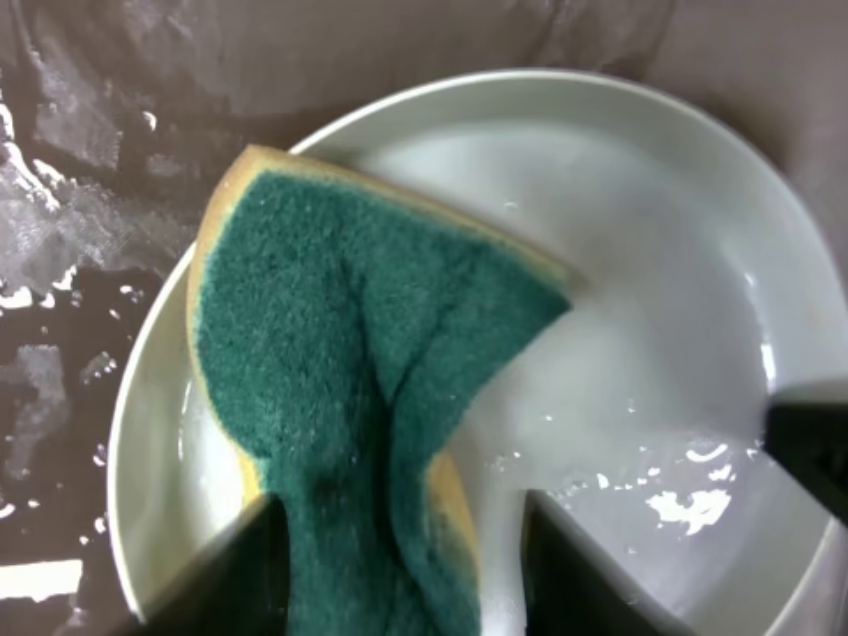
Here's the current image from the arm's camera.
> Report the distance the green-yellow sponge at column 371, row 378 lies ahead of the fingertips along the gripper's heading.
31 millimeters
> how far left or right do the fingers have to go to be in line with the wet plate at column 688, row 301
79 millimeters right
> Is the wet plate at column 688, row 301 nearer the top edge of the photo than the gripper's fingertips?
yes
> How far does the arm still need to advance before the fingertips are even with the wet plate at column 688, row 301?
75 millimeters
